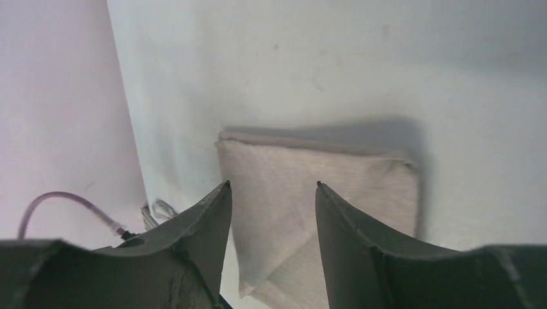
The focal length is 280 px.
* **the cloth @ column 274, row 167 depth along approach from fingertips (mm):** 96
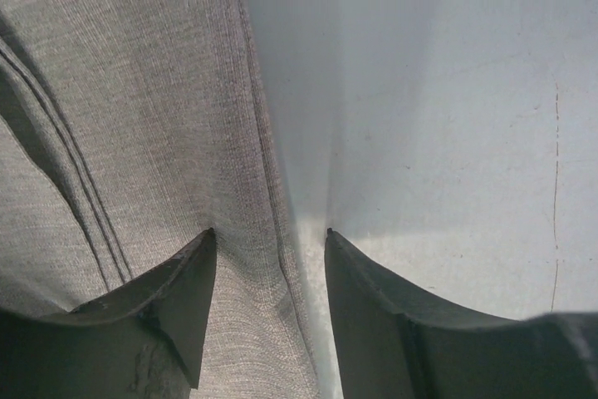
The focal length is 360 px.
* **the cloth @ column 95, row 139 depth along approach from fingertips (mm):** 27
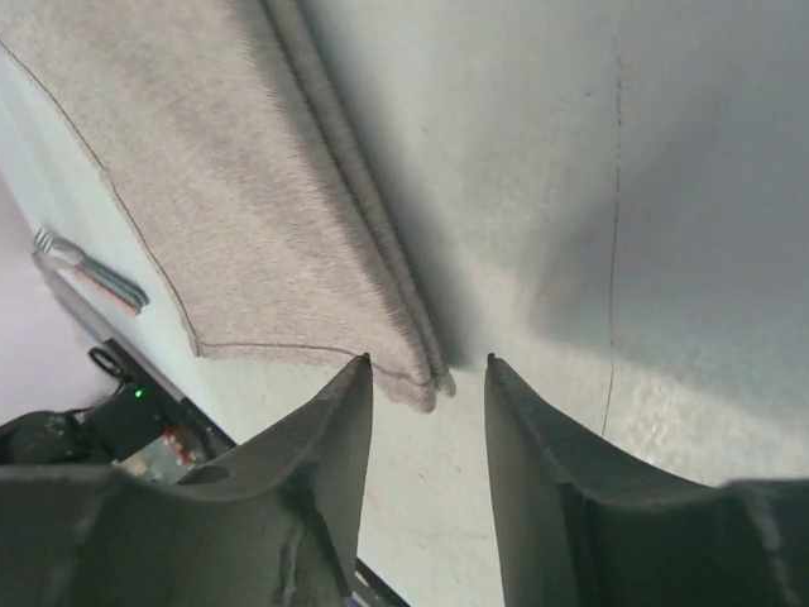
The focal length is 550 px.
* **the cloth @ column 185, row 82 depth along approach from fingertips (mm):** 107
